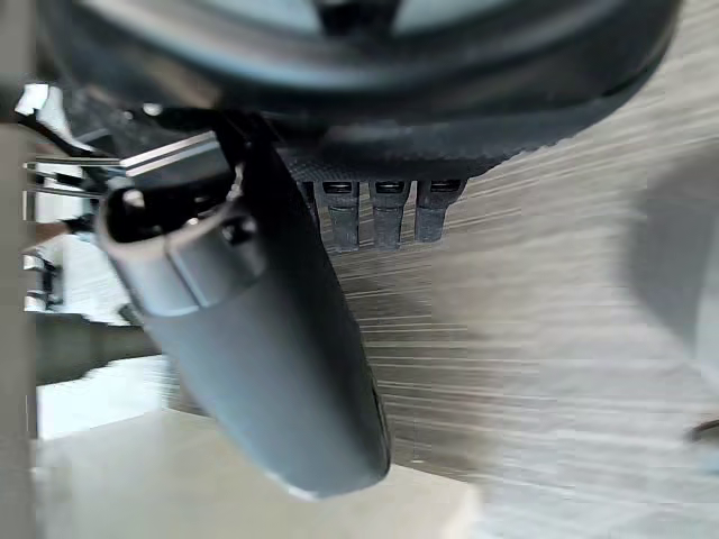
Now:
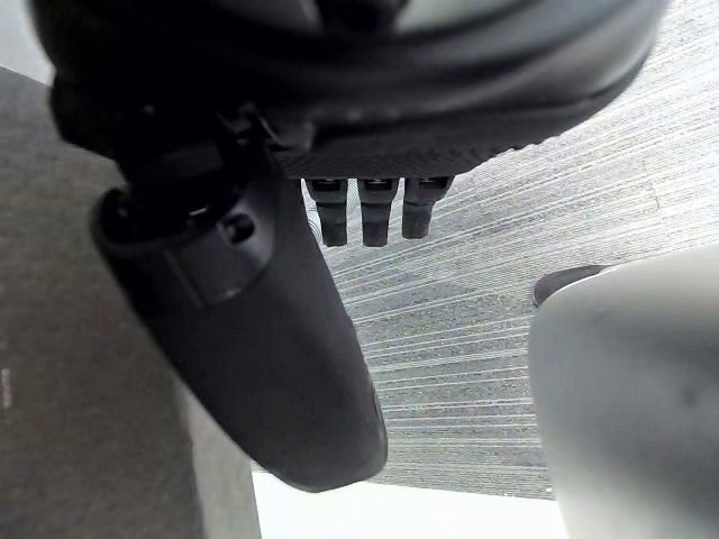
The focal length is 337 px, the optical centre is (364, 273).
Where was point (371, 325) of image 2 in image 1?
hidden
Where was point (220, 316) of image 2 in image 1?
on the gripper
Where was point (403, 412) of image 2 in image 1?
hidden
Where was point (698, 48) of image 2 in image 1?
hidden
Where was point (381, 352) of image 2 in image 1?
hidden
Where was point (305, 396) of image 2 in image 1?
on the gripper
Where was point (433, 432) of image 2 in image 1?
hidden
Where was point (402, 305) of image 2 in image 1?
hidden
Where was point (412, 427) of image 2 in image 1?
hidden
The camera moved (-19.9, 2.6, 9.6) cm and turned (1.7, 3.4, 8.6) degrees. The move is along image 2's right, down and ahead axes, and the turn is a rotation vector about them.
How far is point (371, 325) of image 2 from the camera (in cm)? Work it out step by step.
In image 1: hidden, so can't triangulate
Depth by eye ≈ 73.4 cm
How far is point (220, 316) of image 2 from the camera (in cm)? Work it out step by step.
In image 1: it moves with the camera, so can't triangulate
Depth by eye ≈ 5.5 cm
